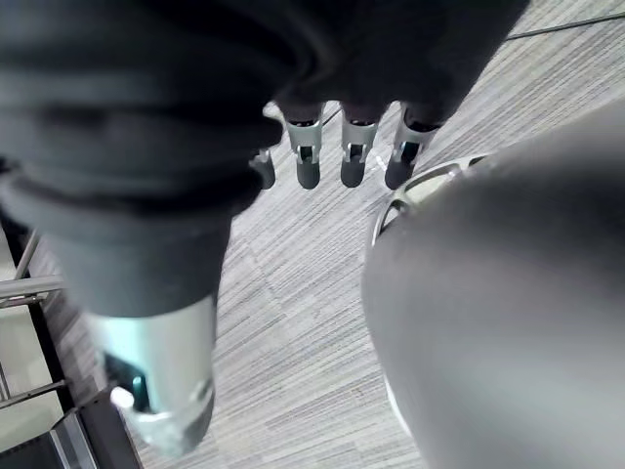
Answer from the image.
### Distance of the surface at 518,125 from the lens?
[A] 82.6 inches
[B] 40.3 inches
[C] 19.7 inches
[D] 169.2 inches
C

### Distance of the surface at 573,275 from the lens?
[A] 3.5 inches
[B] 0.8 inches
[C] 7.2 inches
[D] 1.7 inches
A

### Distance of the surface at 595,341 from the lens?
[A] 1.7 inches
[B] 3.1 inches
B

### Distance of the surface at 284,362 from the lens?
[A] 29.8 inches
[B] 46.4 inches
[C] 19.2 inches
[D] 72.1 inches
A

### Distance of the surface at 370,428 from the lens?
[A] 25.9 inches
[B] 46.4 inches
A

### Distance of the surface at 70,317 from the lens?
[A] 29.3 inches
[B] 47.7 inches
B

